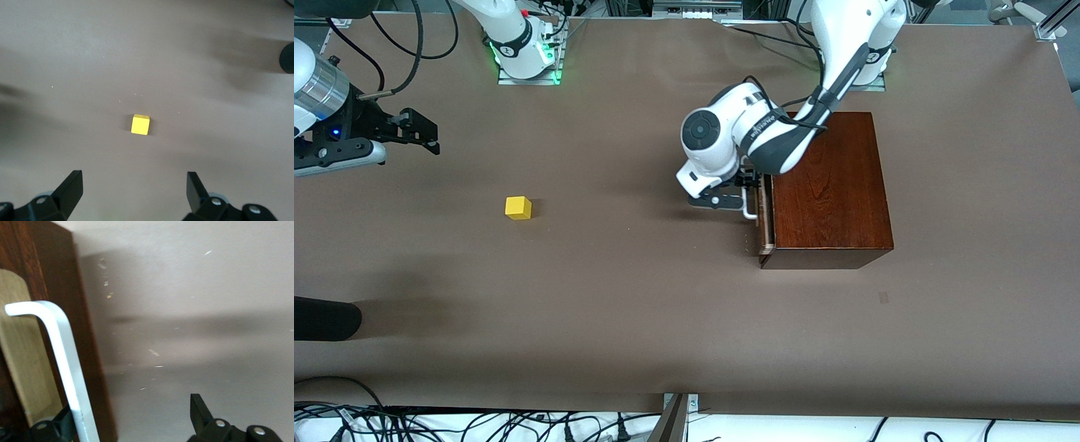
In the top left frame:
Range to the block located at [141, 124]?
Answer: approximately 53.0 cm
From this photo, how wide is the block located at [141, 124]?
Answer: approximately 5.2 cm
